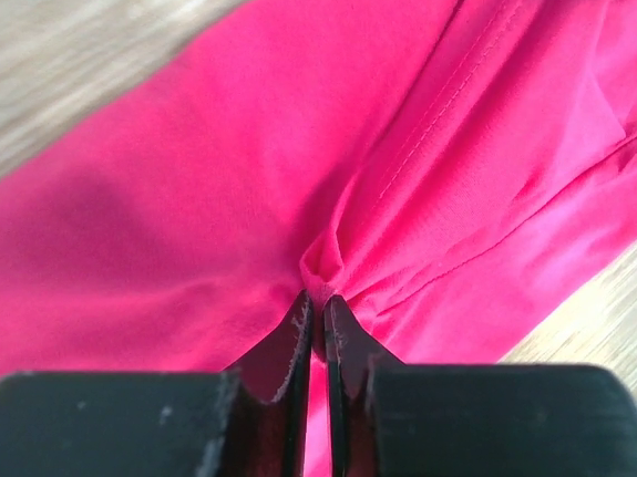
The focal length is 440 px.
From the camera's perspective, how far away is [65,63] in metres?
0.124

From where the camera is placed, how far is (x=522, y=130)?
6.79 inches

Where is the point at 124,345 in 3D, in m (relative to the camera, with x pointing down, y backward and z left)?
(0.037, -0.148, 0.066)

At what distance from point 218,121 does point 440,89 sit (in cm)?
8.3

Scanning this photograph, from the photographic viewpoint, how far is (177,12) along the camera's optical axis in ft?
0.430

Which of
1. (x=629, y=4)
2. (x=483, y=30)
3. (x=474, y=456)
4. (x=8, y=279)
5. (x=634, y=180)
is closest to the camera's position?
(x=474, y=456)

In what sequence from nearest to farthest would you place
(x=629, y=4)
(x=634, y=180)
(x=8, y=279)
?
(x=8, y=279) → (x=629, y=4) → (x=634, y=180)

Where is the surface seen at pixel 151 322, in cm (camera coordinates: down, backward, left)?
(2.9, -14.9, 5.7)

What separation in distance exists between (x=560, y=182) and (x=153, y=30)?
7.16 inches

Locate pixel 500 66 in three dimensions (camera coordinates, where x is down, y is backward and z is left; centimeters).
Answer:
(-6.6, -16.5, -7.0)

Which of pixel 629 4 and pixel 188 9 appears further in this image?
pixel 629 4

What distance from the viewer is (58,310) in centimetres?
13.4

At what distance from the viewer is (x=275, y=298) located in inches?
6.49

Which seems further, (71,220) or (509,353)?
(509,353)

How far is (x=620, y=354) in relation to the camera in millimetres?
293

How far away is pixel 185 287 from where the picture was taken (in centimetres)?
14.8

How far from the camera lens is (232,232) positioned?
150 millimetres

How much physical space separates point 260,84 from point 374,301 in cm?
9.6

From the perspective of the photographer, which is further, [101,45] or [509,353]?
[509,353]

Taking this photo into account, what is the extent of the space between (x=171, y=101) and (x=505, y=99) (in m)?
0.122

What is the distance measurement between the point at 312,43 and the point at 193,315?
0.100 metres

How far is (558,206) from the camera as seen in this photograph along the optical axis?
21.0cm

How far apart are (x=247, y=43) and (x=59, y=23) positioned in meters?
0.051
